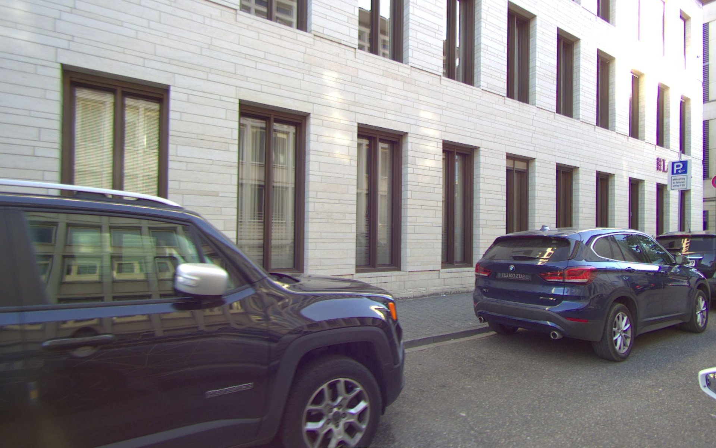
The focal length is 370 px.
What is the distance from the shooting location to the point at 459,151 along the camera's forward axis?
9.83 metres

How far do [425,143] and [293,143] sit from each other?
3.15m

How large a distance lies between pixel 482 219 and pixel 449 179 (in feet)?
4.52

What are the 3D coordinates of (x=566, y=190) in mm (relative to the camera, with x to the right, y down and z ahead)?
(6899, -1165, 12320)

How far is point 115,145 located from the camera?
5.57 metres

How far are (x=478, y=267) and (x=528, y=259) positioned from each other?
2.81ft

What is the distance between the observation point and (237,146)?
6.88 metres

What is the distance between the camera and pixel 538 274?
4.51m

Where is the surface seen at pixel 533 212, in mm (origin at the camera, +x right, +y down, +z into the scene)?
(5095, -402, 10830)

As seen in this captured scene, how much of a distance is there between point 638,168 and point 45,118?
18040 mm

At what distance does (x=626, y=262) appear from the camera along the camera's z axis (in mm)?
4829

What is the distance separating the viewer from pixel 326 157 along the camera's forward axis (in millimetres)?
7162

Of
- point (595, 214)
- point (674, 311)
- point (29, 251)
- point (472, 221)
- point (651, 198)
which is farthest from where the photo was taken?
point (651, 198)

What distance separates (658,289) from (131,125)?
27.0 feet

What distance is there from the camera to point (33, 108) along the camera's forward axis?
4.88m

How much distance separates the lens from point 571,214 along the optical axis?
40.0 ft

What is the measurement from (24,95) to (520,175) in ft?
36.6

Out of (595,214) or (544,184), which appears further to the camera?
(595,214)

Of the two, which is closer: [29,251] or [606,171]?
[29,251]

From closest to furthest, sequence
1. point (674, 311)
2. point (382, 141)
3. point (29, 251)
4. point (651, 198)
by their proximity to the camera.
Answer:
point (29, 251)
point (674, 311)
point (382, 141)
point (651, 198)

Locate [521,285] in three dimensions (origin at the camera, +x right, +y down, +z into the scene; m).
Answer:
(2.04, 0.72, 4.64)

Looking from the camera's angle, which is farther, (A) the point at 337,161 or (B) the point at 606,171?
(B) the point at 606,171

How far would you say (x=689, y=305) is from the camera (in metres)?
5.86
